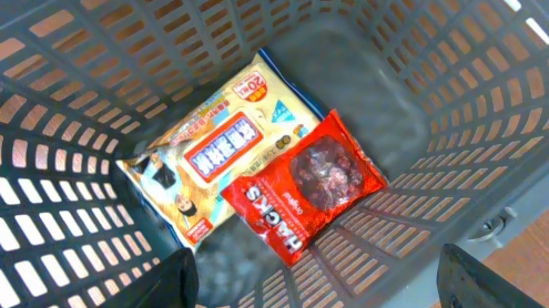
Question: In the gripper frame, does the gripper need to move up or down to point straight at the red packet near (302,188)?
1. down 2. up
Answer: 1.

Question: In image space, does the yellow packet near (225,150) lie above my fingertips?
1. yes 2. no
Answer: 1.

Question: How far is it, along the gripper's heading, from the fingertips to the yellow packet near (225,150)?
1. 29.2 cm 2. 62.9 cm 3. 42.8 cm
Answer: 1.

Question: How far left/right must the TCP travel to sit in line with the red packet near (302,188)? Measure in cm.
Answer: 1.9 cm left.

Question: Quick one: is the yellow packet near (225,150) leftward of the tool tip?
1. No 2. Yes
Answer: 2.

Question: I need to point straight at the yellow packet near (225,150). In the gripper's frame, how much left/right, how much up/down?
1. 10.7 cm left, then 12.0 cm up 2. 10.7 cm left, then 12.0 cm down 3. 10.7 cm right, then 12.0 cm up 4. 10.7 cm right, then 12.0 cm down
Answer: 2.

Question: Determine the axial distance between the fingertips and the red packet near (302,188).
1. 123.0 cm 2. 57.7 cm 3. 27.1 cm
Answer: 3.

